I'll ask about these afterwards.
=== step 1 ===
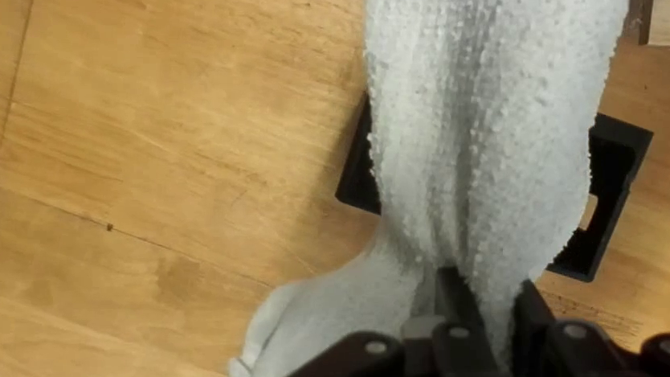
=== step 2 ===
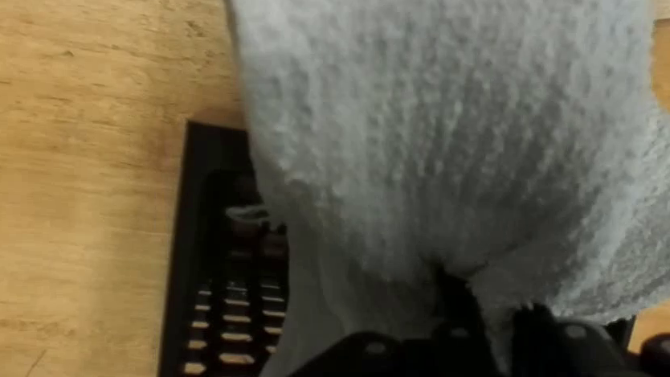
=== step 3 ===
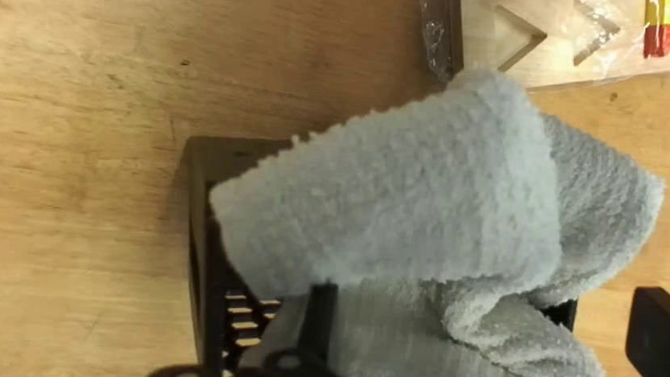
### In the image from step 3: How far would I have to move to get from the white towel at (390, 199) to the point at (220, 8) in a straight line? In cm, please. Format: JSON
{"result_cm": 17.8}

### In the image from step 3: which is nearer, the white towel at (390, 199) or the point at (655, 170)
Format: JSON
{"result": "white towel at (390, 199)"}

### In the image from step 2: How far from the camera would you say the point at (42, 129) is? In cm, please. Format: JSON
{"result_cm": 26.1}

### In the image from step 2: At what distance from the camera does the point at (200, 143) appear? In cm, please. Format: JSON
{"result_cm": 26.5}

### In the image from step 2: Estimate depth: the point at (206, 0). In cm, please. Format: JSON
{"result_cm": 26.3}

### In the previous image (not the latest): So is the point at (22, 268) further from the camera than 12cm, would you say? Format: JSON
{"result": true}

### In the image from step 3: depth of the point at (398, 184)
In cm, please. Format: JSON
{"result_cm": 14.8}

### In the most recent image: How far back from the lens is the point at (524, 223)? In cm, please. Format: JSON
{"result_cm": 15.2}

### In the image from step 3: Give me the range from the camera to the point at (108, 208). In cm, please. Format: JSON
{"result_cm": 29.1}

